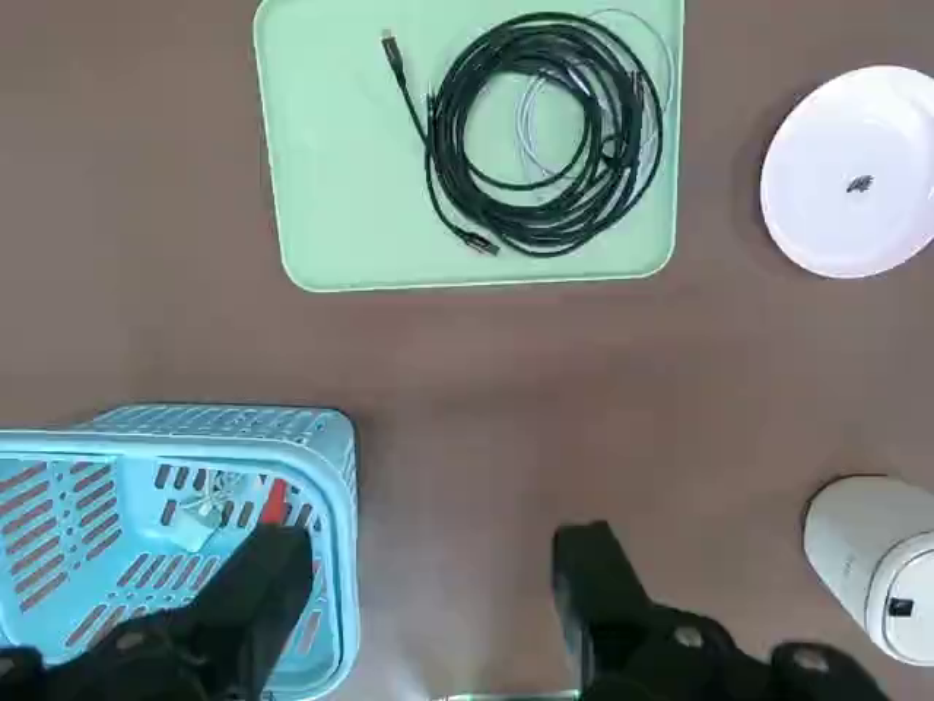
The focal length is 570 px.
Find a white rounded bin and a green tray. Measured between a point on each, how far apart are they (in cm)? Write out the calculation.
White rounded bin: pixel (869, 562), depth ≈ 51.1 cm
Green tray: pixel (337, 162), depth ≈ 53.1 cm
Difference in the image plane ≈ 61.4 cm
Depth difference = 53.1 − 51.1 = 2.0 cm
Distance = √(difference in the image plane² + depth difference²) = √(61.4² + 2.0²) = 61.4 cm
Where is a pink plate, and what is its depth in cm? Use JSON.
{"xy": [854, 168], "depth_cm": 52.0}
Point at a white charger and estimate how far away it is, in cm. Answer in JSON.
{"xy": [205, 504], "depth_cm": 60.7}
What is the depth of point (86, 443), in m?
0.419
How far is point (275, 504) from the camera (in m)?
0.621
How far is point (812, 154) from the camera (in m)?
0.516
